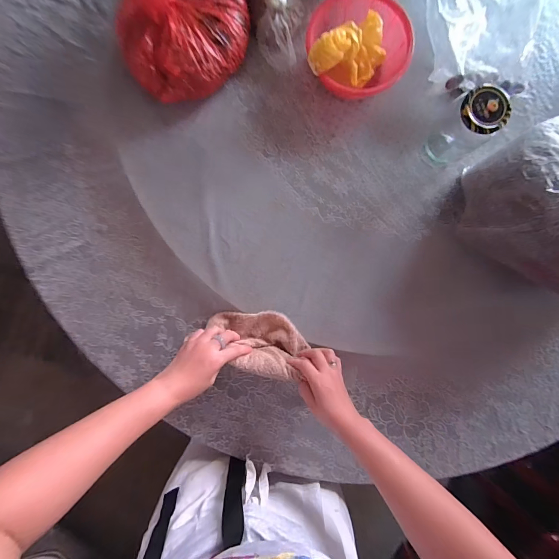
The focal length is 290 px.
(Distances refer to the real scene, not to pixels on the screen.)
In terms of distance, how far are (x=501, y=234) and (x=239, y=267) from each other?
1.457 feet

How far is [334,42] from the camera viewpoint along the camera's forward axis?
452 millimetres

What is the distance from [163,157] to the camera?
0.543 metres

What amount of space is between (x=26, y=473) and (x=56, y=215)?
1.488ft

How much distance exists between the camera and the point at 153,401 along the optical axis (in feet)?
1.314

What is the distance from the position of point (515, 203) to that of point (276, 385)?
49.9 cm

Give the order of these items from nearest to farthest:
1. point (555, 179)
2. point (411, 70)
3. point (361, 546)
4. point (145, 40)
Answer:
point (555, 179), point (145, 40), point (411, 70), point (361, 546)

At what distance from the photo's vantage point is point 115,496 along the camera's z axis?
140.2cm

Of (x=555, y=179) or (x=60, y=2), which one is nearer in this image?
(x=555, y=179)

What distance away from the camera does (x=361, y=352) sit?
566 mm

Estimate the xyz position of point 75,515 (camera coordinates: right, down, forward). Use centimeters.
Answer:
(-89.4, 103.4, 128.4)

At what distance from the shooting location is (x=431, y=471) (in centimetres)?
57.8

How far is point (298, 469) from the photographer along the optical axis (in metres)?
0.569

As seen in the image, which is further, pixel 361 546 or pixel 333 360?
pixel 361 546

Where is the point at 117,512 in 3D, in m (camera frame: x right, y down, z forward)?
(-0.770, 1.105, 1.387)

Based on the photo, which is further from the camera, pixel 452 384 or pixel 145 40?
pixel 452 384

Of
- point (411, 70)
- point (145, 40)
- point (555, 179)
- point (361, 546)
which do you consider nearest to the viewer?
point (555, 179)

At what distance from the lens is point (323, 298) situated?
1.812 feet

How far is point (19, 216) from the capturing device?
561mm

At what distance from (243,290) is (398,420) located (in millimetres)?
398

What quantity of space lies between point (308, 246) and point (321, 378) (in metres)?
0.235

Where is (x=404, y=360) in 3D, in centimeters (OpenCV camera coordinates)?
(24.6, 15.9, 57.7)

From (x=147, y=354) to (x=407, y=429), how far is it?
530 mm
